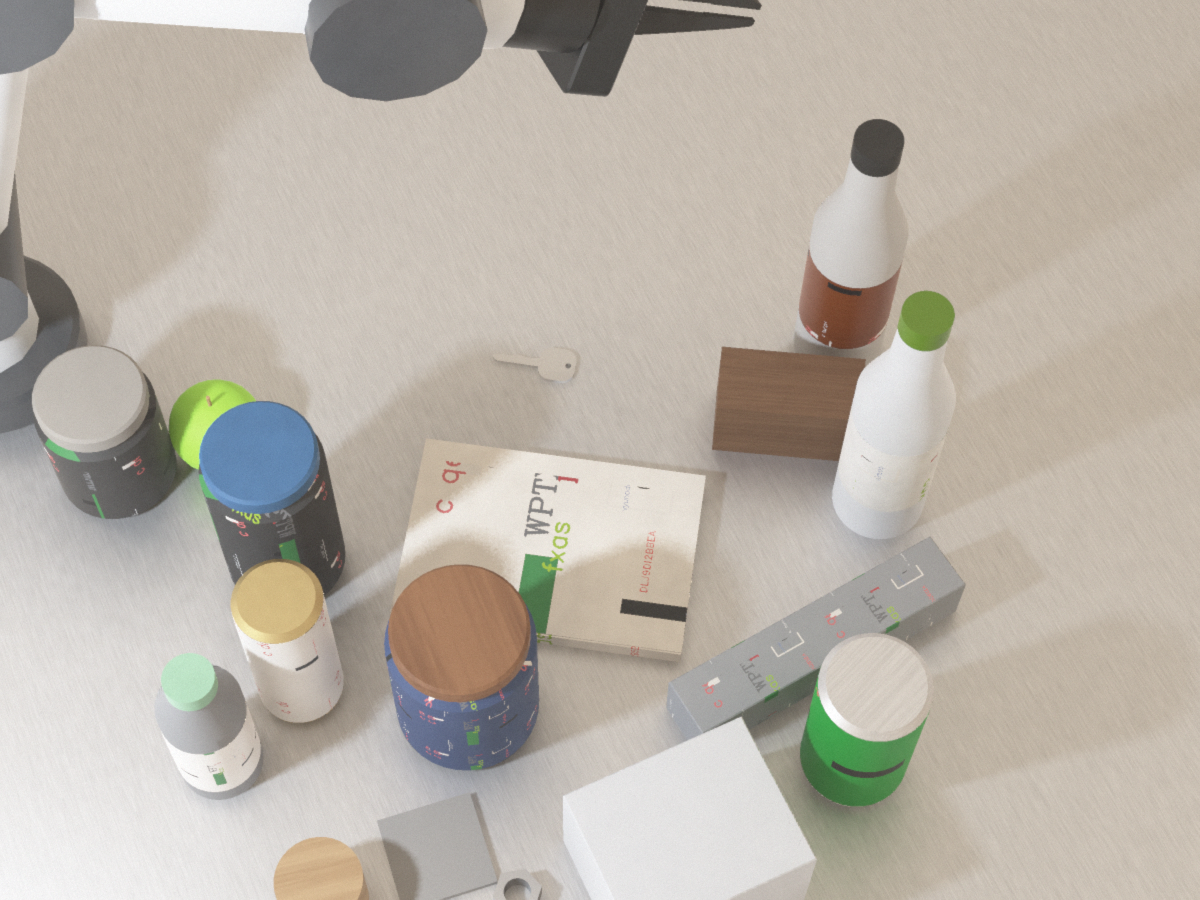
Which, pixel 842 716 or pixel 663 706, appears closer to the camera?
pixel 842 716

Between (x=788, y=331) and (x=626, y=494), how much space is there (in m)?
0.173

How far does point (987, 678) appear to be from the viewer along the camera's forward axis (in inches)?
54.21

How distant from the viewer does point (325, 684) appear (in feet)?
4.338

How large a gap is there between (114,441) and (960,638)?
54.2 cm

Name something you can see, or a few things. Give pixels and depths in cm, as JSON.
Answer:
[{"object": "jar", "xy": [271, 491], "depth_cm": 126.5}]

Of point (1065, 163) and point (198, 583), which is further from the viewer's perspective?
point (1065, 163)

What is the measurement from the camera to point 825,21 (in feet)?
5.317

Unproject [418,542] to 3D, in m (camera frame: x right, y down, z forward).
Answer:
(-0.116, 0.059, 1.402)

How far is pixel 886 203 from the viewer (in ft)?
4.344

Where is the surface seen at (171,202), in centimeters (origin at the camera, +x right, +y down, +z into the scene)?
(-30.1, -17.4, 153.9)

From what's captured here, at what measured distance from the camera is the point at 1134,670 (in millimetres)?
1381

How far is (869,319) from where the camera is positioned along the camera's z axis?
1413mm

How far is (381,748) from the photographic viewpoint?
1351 millimetres

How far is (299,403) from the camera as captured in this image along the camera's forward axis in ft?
4.805

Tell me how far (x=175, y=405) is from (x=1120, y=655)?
0.624 metres

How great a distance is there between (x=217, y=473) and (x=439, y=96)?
16.83 inches

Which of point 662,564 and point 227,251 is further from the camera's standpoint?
point 227,251
